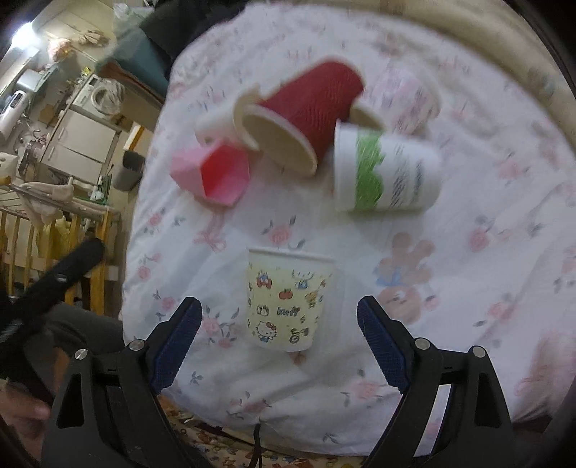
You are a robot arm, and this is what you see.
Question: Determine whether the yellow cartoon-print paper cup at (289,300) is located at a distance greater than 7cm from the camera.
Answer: Yes

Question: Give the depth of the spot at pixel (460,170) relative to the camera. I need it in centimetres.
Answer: It's roughly 15.2cm from the lens.

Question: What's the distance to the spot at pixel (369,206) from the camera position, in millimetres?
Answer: I'd say 156mm.

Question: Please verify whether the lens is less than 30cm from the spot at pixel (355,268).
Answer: Yes

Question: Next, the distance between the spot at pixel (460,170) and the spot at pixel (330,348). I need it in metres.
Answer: Straight line: 0.207m.

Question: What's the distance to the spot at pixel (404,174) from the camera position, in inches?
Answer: Around 5.1in.

